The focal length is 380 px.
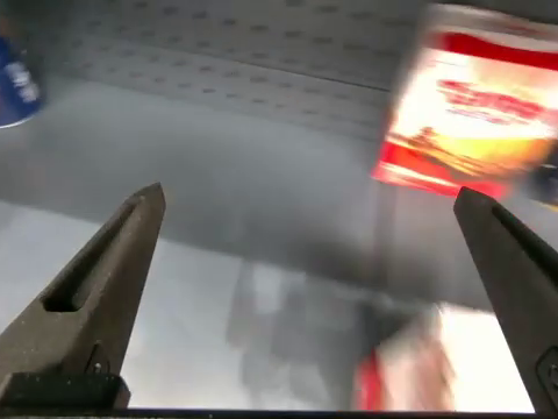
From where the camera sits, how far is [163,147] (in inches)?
14.89

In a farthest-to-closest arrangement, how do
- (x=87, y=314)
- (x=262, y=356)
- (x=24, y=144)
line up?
(x=24, y=144) > (x=262, y=356) > (x=87, y=314)

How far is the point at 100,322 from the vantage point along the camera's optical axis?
0.259ft

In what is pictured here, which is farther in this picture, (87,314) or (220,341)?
(220,341)

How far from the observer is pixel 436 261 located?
32.9 cm

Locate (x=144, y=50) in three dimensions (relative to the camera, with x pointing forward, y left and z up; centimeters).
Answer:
(38.3, 13.5, 16.0)

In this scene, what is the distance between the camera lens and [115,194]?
344 millimetres

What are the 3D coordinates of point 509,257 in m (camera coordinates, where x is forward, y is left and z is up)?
(0.094, -0.058, -0.012)

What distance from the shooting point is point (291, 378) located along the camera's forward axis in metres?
0.269

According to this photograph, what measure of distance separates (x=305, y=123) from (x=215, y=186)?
121 millimetres

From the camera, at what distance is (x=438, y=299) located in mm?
310

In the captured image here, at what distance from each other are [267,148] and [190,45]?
12.4 cm

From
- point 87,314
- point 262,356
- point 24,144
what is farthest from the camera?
point 24,144

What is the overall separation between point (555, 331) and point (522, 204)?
349 millimetres

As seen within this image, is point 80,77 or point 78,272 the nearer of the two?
point 78,272

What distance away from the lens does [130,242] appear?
0.315 feet

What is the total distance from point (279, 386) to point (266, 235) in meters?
0.122

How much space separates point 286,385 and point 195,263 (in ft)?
0.386

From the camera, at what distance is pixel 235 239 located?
1.076 ft

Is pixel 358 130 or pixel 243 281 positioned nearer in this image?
pixel 243 281

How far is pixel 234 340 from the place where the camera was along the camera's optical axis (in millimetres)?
281

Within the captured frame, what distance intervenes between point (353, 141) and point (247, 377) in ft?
0.832

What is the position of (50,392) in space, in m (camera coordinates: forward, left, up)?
(0.060, 0.036, -0.029)
